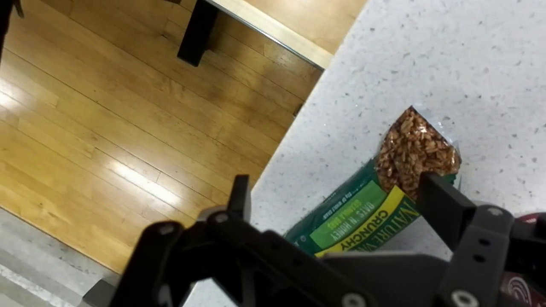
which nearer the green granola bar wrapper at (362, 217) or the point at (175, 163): the green granola bar wrapper at (362, 217)
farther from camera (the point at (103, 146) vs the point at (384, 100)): the point at (103, 146)
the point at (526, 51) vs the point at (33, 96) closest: the point at (526, 51)
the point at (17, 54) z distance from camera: 115.8 centimeters
